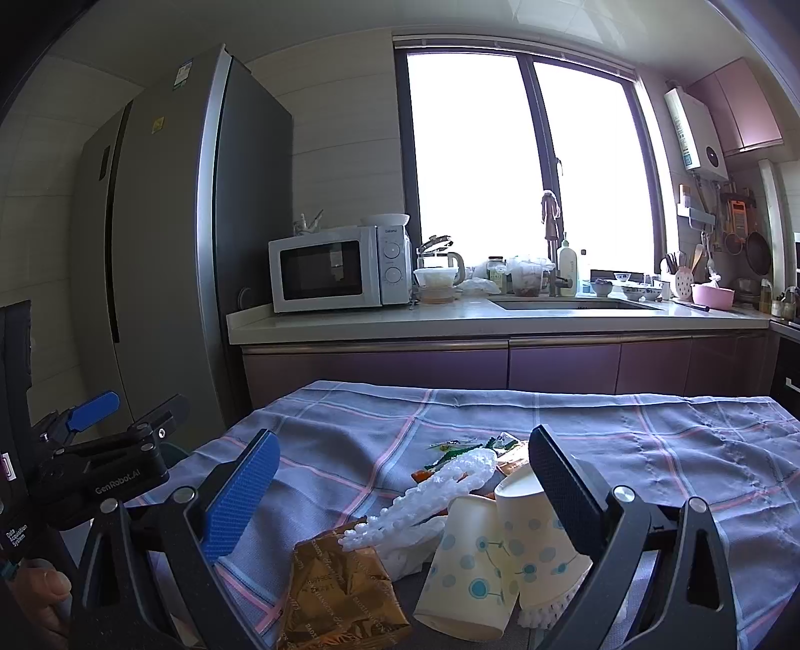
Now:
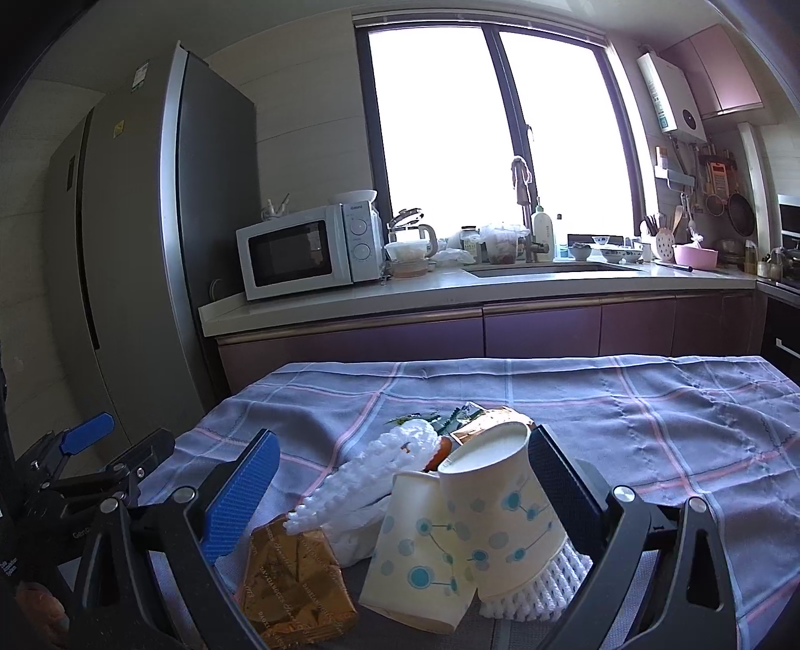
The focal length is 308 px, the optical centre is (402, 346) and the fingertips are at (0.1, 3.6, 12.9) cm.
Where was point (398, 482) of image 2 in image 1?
[457, 503]
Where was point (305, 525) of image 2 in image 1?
[366, 542]
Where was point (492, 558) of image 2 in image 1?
[540, 571]
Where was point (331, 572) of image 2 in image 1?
[382, 586]
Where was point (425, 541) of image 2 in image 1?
[482, 556]
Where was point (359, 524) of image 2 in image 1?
[410, 542]
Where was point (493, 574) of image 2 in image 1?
[538, 585]
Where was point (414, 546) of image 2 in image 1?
[475, 561]
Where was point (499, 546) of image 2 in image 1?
[547, 560]
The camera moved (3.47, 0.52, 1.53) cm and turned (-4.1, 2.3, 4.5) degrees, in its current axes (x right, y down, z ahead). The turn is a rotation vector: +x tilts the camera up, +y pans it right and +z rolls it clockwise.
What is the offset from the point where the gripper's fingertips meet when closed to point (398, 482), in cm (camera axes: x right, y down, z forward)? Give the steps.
In image 1: (457, 503)
Lens distortion: too large to triangulate
Depth ≈ 15.5 cm
Right of the camera ≈ -0.2 cm
Down from the camera ≈ 7.4 cm
Offset = (right, down, depth) - fingertips = (-0.2, 7.4, 15.5) - (0.1, 3.6, 12.9) = (-0.3, 3.8, 2.6) cm
Would the fingertips close on that exact spot? no
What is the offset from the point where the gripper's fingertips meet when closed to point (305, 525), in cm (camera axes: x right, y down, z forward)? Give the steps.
In image 1: (366, 542)
Lens distortion: too large to triangulate
Depth ≈ 14.8 cm
Right of the camera ≈ -5.6 cm
Down from the camera ≈ 10.2 cm
Offset = (right, down, depth) - fingertips = (-5.6, 10.2, 14.8) - (0.1, 3.6, 12.9) = (-5.7, 6.6, 1.9) cm
Would the fingertips close on that exact spot? no
